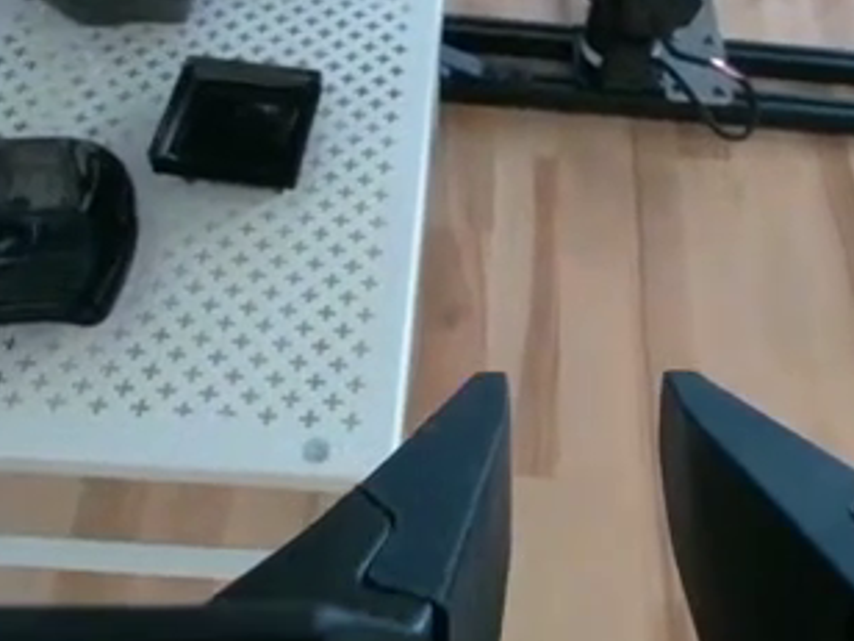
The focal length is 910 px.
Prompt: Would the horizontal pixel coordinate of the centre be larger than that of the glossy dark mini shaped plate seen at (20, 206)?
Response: yes

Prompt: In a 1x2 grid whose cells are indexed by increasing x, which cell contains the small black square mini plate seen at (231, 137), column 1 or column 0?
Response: column 0

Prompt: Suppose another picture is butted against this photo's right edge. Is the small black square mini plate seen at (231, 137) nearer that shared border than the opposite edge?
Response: no

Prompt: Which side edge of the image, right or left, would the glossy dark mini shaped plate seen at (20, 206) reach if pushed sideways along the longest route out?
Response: right

